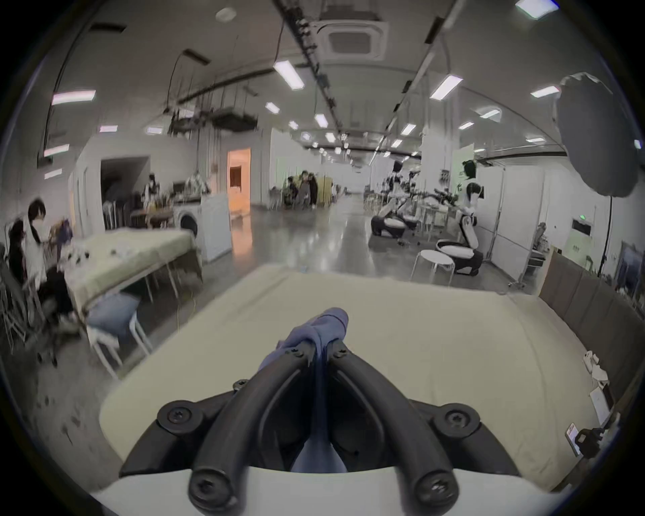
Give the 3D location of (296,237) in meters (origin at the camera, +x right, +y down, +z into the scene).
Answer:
(-0.508, -0.402, 3.608)

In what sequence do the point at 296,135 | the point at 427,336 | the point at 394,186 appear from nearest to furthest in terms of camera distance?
the point at 427,336, the point at 394,186, the point at 296,135

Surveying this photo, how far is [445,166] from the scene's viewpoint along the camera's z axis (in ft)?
15.275

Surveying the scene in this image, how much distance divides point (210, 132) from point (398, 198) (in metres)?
7.084

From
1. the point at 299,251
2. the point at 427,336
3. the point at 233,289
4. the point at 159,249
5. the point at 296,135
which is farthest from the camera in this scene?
the point at 296,135

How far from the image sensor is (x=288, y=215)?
578.5cm

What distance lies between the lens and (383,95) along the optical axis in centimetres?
532.9

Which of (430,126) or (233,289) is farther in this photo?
(430,126)

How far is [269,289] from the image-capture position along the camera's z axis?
0.866 meters

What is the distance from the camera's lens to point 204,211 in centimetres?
196.7

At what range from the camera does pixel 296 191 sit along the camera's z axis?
22.605 feet

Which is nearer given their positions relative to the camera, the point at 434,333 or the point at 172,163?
the point at 434,333

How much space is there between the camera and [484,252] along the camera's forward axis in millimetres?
2809

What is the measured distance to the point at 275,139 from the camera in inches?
247.10

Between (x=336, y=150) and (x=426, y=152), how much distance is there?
3.823 m

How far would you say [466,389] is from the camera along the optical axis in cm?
35.7

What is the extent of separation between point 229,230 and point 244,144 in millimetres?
5671

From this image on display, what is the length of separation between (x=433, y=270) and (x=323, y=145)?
770.0 centimetres

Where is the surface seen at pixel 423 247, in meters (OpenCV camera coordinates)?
(1.941, -0.218, 3.367)

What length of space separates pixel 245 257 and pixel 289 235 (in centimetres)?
137.2

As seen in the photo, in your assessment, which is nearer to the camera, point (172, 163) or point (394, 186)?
point (394, 186)

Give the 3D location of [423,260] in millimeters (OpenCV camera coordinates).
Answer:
(879, 19, 1515)

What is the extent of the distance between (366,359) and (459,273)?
2466 mm
